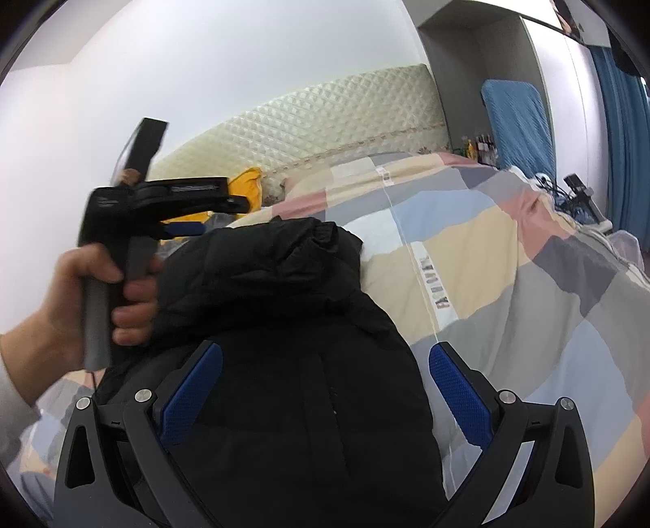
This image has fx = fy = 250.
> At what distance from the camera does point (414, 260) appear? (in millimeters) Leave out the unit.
430
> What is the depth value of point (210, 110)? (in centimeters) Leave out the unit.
103.5
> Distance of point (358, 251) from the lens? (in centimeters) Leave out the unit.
43.1
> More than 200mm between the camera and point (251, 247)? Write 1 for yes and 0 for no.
1
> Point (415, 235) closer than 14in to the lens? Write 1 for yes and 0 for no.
0
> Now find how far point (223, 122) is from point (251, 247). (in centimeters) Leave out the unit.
105.9
